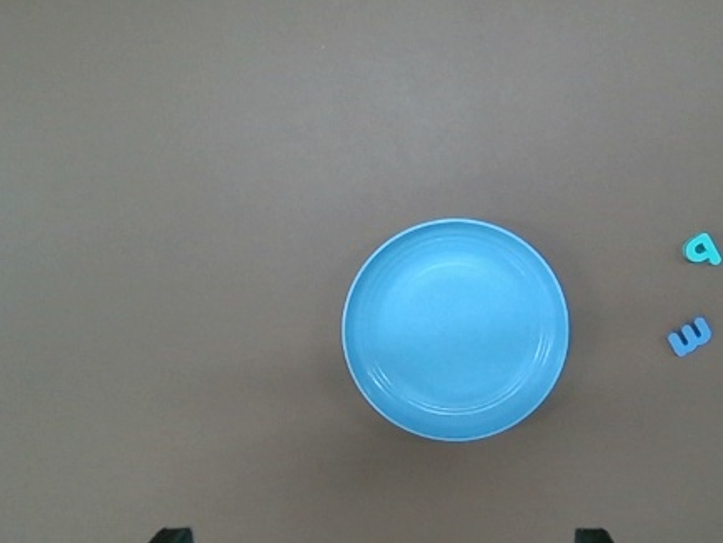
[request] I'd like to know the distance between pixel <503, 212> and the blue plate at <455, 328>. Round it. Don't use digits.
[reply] eleven centimetres
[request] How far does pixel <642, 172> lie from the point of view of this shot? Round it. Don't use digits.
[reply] fifty-five centimetres
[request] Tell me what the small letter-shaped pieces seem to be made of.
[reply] They look like they are made of plastic or foam.
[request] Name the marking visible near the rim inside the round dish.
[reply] Thin, curved shiny highlights
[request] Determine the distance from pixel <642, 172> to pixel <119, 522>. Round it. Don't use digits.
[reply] fifty-eight centimetres
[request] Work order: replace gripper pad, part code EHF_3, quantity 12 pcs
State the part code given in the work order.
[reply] The part code is EHF_3.
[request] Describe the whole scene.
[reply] A round blue plate sits on a plain grey-brown surface, a little right of center. Two small letter-shaped pieces, one teal and one blue, lie near the right edge. Two dark tips, probably the gripper's fingers, show at the bottom edge.
